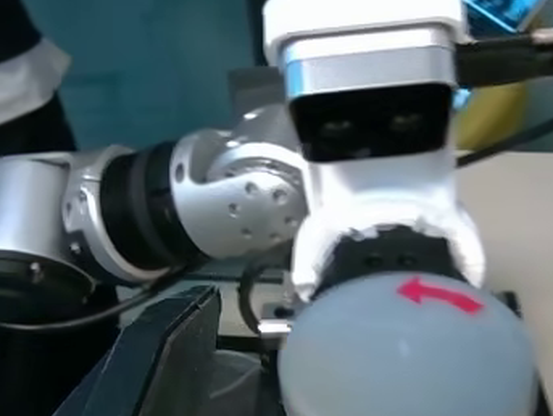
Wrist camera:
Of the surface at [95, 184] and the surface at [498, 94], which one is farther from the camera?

The surface at [498, 94]

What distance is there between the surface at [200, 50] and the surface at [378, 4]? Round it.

126 centimetres

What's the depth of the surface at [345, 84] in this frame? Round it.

17 centimetres

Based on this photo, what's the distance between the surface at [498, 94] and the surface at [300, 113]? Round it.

57 centimetres

